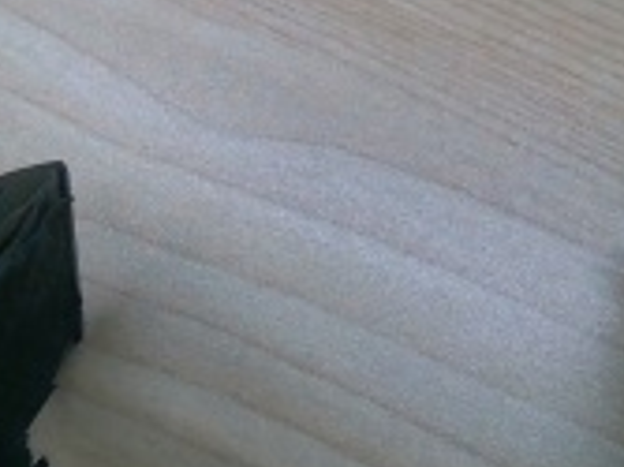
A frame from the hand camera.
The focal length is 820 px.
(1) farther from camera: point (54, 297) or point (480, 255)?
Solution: Point (480, 255)
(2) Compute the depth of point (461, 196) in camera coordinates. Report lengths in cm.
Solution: 11.2 cm
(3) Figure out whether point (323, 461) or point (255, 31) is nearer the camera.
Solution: Point (323, 461)
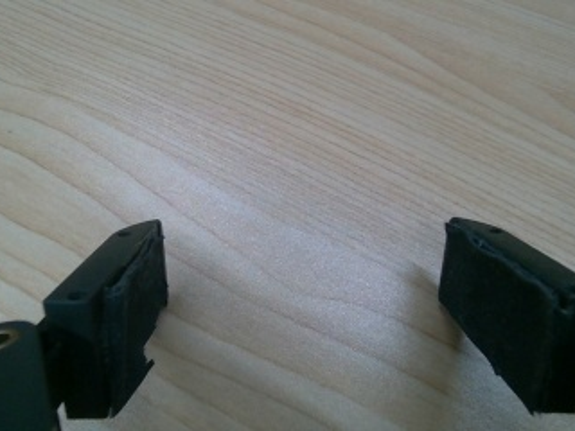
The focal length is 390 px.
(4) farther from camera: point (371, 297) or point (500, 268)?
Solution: Point (371, 297)
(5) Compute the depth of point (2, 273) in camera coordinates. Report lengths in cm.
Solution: 10.4 cm
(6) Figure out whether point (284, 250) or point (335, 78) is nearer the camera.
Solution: Point (284, 250)
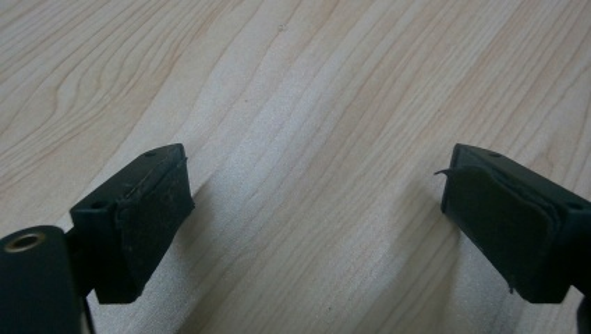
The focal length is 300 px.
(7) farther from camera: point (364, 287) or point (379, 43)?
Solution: Point (379, 43)
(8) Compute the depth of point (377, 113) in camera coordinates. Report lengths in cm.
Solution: 11.3 cm
